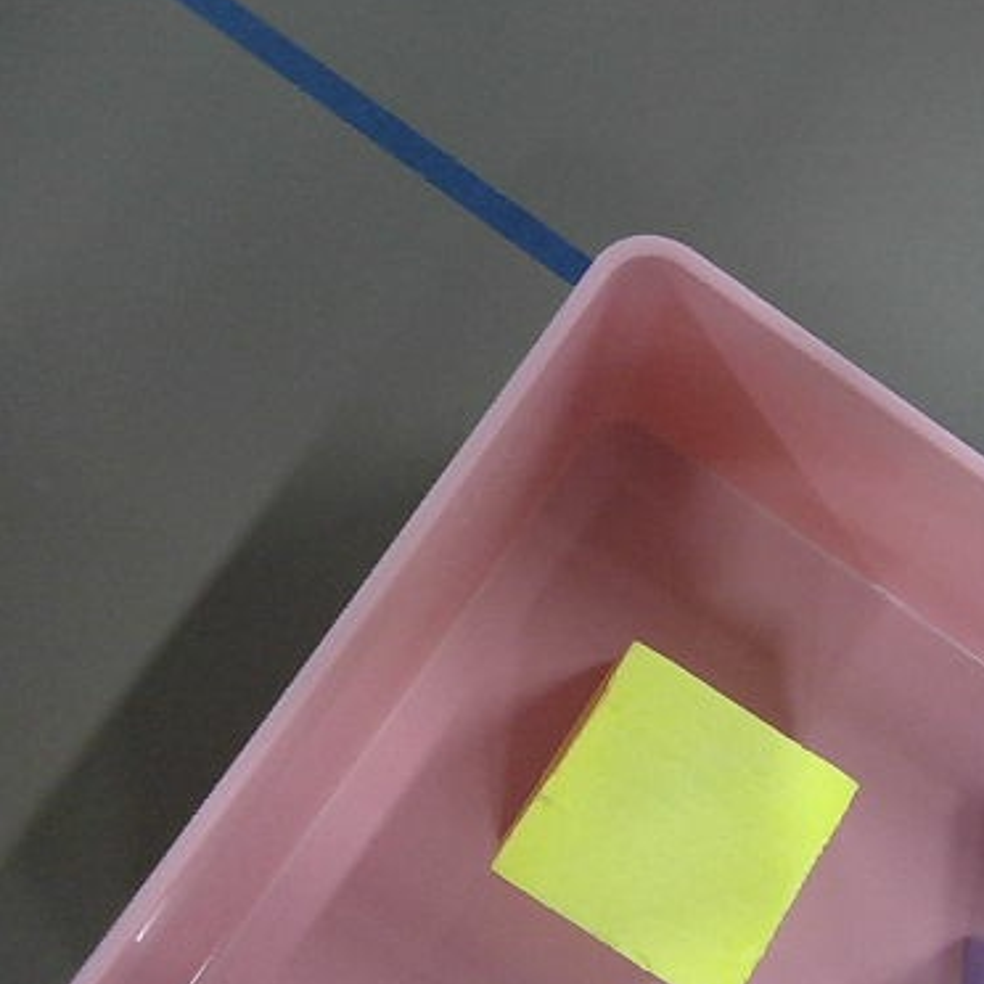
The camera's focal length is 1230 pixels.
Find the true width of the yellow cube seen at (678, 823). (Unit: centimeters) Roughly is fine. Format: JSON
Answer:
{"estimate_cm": 6}
